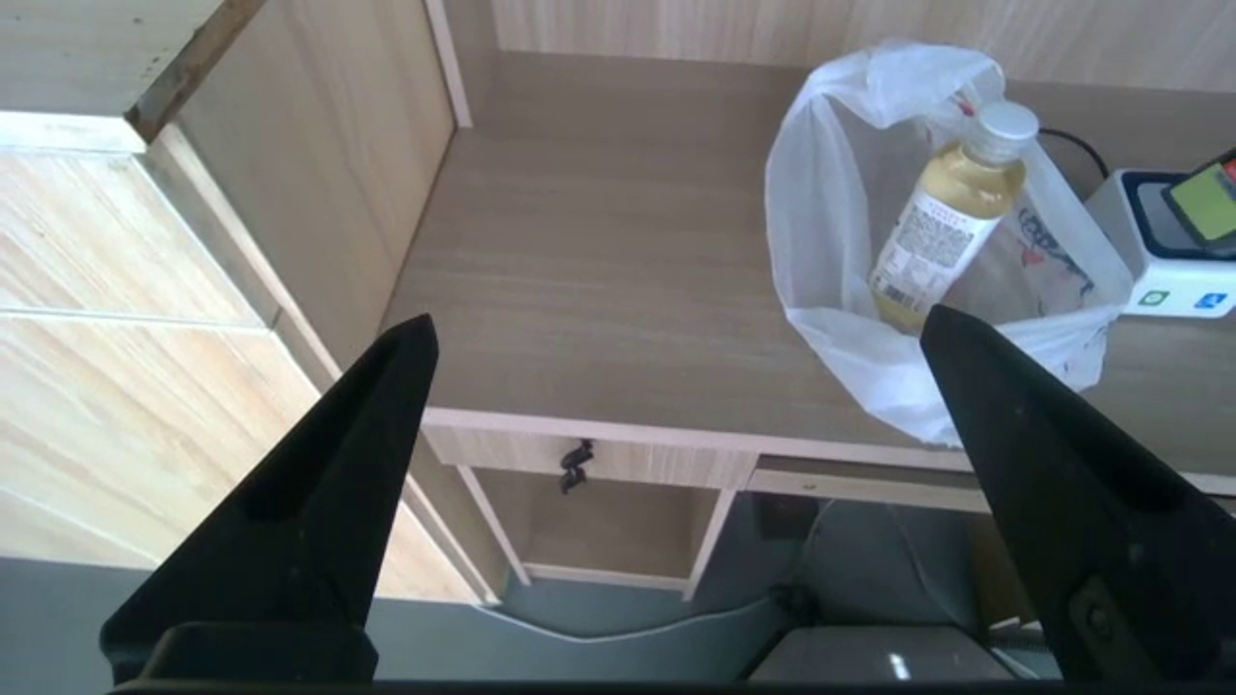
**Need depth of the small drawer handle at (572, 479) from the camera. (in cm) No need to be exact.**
Around 52 cm

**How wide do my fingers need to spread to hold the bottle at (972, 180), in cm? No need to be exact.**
Around 5 cm

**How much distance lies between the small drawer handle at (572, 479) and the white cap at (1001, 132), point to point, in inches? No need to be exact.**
Around 15 in

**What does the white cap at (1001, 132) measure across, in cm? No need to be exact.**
Around 3 cm

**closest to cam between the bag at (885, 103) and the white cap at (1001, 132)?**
The white cap

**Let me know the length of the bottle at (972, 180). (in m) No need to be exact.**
Around 0.17 m

